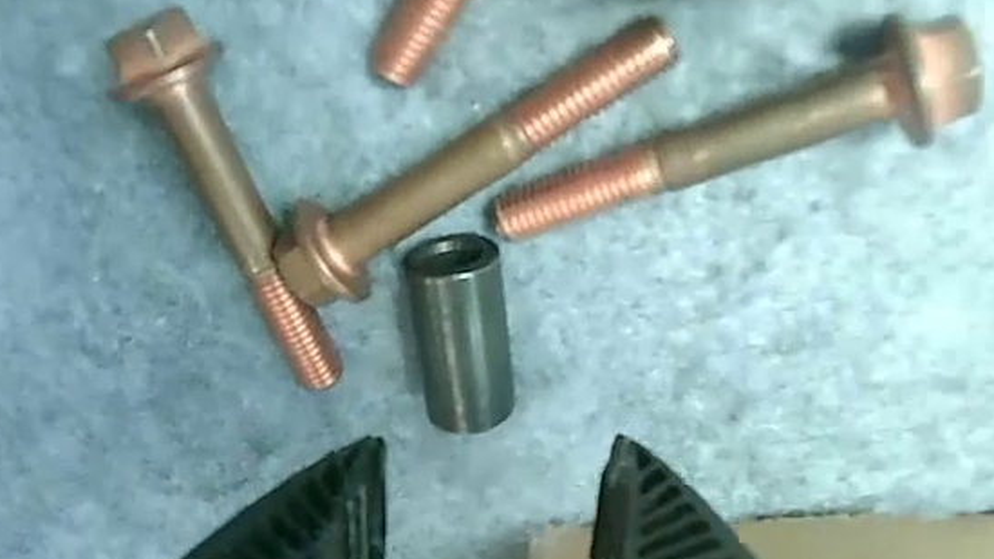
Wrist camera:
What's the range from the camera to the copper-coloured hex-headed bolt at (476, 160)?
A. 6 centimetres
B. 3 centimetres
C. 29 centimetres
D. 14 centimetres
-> D
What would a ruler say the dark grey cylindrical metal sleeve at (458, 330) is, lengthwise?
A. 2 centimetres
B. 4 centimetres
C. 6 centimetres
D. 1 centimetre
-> B
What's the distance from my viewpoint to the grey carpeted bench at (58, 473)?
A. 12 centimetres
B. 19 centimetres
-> B
